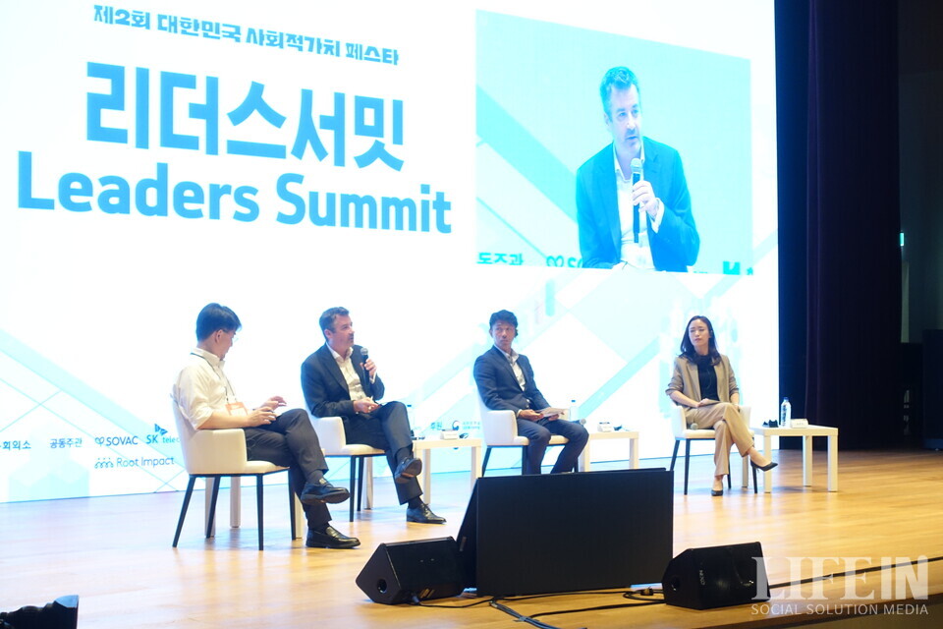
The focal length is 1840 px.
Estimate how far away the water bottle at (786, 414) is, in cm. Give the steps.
Edges: (785, 397), (785, 427)
Physical span ≈ 22.1 cm
Span in pixels = 427 - 397 = 30 px
Distance from the camera = focal length × physical span / span in pixels = 1840 × 22.1 / 30 = 1355.5 cm
